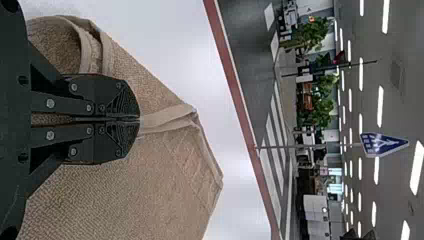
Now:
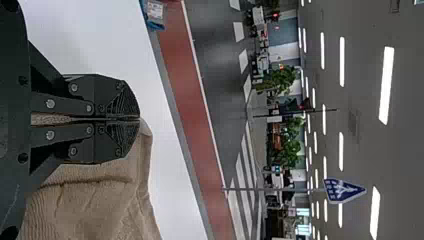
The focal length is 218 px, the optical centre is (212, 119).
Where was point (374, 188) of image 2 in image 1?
[418, 142]
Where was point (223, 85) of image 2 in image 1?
[249, 43]
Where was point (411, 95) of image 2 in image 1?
out of view
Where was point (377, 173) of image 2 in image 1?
[423, 126]
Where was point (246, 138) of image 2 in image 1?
[275, 98]
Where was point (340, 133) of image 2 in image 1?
[380, 87]
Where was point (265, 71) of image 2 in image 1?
[293, 26]
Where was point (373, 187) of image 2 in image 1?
[417, 141]
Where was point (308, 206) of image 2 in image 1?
[340, 166]
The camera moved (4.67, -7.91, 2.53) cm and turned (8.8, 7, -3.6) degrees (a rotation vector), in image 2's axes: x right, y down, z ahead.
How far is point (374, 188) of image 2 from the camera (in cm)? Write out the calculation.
In image 1: (418, 142)
Lens distortion: small
Without the rotation = (418, 142) rotated by (-8.8, -7, 3.6) degrees = (375, 184)
Parallax in y = 184 - 188 = -4 px, too small to triangulate
Depth ≈ 426.5 cm
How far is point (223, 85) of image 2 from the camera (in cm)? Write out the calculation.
In image 1: (249, 43)
Lens distortion: small
Without the rotation = (249, 43) rotated by (-8.8, -7, 3.6) degrees = (225, 81)
Parallax in y = 81 - 85 = -4 px, too small to triangulate
Depth ≈ 437.9 cm
